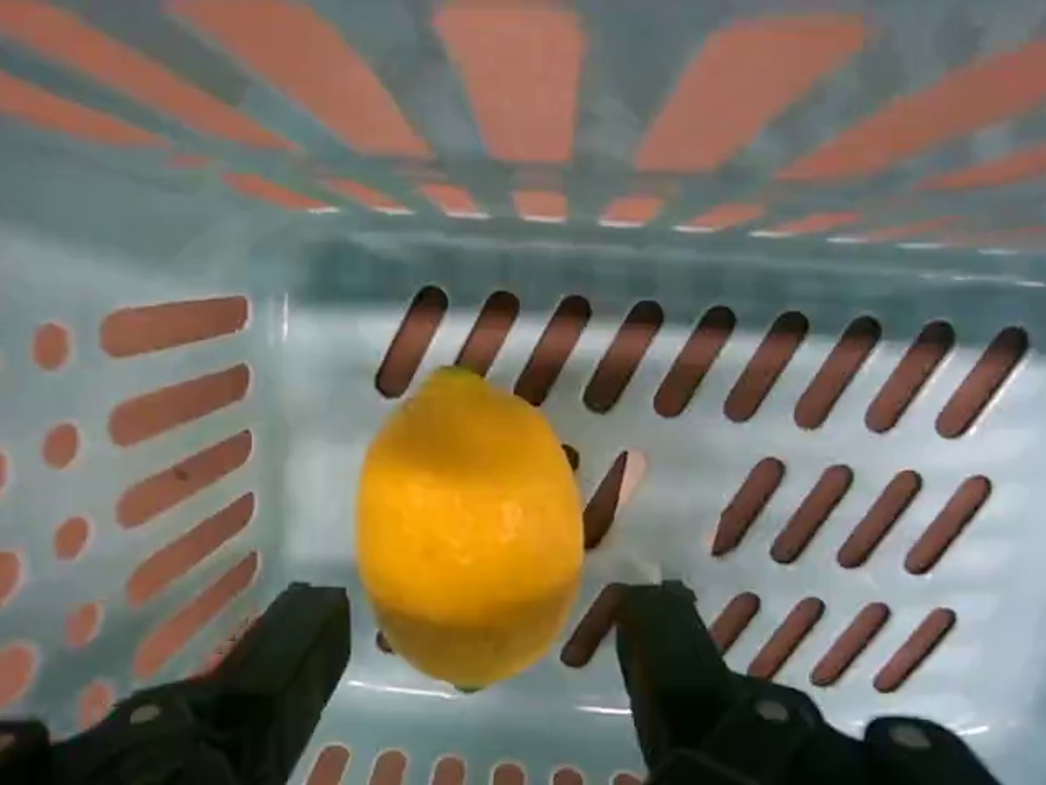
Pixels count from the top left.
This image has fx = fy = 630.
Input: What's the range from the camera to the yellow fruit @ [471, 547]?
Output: 14.6 cm
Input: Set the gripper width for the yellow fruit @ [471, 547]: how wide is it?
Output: 5.6 cm
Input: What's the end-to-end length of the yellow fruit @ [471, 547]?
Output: 8.1 cm
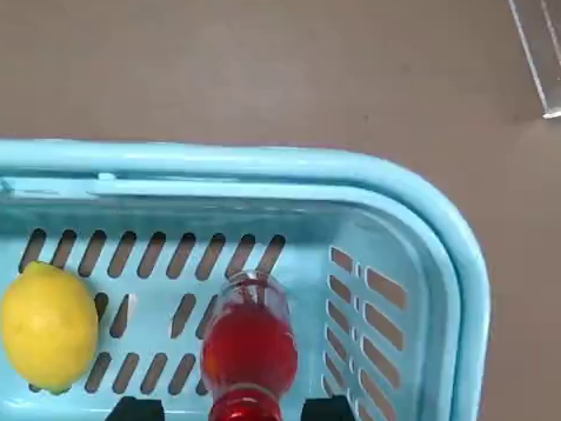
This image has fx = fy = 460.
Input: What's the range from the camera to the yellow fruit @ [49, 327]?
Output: 28.6 cm
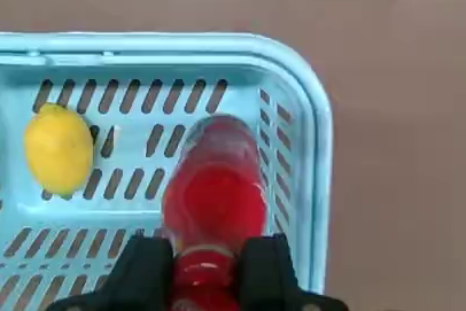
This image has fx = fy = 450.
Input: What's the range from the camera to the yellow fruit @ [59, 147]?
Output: 39.7 cm
